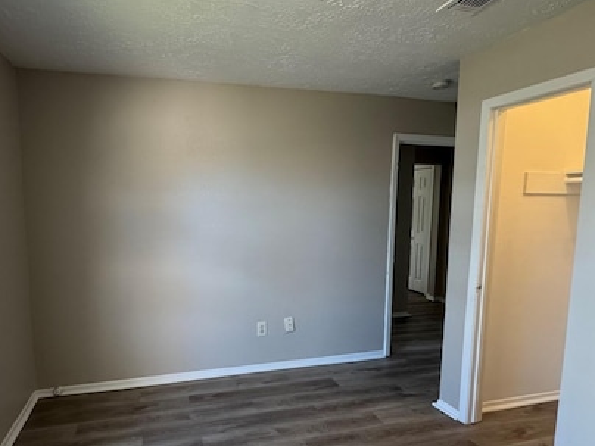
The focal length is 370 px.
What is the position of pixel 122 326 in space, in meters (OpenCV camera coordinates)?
(-1.37, 0.81, 2.70)

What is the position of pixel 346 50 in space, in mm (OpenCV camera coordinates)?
(272, -1033, 2372)

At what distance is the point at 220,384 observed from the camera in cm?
287

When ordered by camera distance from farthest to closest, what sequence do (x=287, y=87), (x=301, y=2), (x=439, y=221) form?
1. (x=439, y=221)
2. (x=287, y=87)
3. (x=301, y=2)

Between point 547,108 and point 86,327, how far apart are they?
353 centimetres

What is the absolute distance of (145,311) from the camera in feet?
9.05

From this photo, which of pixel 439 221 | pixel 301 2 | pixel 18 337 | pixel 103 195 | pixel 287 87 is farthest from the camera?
pixel 439 221

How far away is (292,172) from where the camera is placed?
315 cm

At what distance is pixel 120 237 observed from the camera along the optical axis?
2659mm

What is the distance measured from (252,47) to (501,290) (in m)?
2.25

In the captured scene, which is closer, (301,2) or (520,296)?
(301,2)

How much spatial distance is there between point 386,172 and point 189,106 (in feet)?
5.88

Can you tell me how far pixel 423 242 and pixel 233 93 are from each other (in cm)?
429

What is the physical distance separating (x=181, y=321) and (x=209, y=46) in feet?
6.58

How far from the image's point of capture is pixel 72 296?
8.39 feet

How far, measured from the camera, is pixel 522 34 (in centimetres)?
225

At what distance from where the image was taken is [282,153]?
310cm

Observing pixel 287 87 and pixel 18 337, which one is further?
pixel 287 87

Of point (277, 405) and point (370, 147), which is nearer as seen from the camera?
point (277, 405)

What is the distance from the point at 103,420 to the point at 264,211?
75.7 inches

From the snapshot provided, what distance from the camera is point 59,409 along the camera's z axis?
2.36m

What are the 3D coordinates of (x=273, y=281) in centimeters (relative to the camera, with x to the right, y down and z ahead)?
(-23, 51, 314)

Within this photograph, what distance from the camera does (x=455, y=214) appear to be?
2651mm
